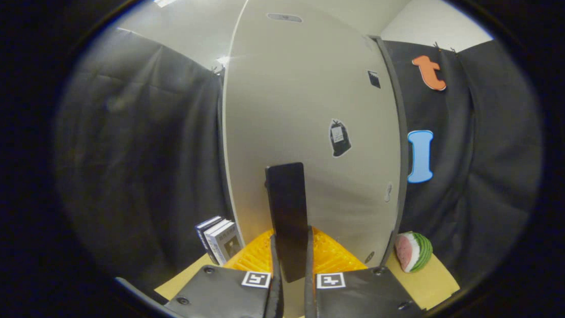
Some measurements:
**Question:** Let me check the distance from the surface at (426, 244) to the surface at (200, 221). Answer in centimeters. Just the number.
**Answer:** 115.1

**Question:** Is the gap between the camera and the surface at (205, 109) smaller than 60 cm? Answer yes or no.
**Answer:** no

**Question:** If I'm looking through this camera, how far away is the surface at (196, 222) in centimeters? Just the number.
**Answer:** 79.5

